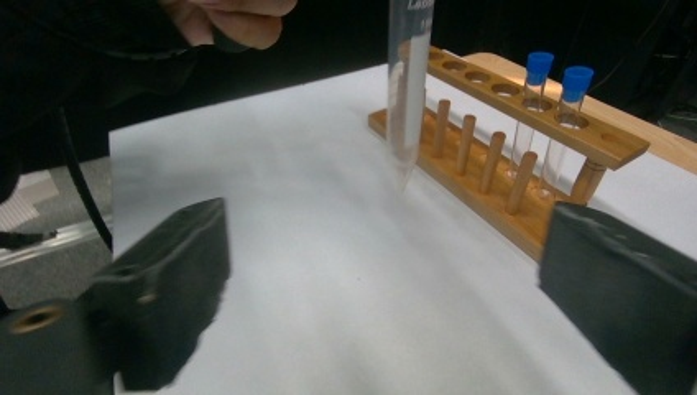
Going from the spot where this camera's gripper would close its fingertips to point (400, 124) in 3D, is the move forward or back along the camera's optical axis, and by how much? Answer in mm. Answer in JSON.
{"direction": "forward", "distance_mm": 49}

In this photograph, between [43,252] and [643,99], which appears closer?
[43,252]

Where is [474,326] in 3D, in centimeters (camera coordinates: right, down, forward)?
(8.3, 8.5, 23.3)

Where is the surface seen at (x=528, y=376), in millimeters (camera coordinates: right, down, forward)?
(106, 106, 209)

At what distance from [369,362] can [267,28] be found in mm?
205

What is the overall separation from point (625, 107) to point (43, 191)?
228.4 centimetres

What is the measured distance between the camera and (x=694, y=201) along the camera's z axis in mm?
311

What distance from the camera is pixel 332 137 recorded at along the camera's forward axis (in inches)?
16.05

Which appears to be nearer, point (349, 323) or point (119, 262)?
point (119, 262)

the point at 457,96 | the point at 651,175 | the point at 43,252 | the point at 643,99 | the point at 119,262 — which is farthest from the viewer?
the point at 643,99

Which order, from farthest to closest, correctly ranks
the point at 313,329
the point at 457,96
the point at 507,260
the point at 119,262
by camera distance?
the point at 457,96
the point at 507,260
the point at 313,329
the point at 119,262

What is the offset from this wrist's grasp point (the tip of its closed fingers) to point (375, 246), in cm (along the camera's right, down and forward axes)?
(1.3, 3.3, 17.5)

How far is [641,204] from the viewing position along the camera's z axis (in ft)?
1.017

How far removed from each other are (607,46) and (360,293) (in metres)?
1.465

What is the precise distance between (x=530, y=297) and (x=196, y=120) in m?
0.409

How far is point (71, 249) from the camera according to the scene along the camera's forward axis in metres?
1.169

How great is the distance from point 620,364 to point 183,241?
0.089 metres

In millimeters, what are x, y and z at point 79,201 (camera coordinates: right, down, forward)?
(-1018, 18, 1347)

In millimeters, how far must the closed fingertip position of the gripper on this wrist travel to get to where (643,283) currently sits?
67

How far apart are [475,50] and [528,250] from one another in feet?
4.686

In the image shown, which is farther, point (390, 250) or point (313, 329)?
point (390, 250)

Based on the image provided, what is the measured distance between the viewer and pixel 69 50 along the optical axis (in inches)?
9.16

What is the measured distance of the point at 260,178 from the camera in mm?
358

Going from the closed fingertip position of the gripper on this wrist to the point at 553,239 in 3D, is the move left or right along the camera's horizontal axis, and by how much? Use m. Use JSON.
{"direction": "right", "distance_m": 0.040}

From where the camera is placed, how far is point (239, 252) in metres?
0.288

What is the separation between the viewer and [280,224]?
1.014 feet

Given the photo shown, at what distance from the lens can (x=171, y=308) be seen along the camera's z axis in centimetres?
6.5
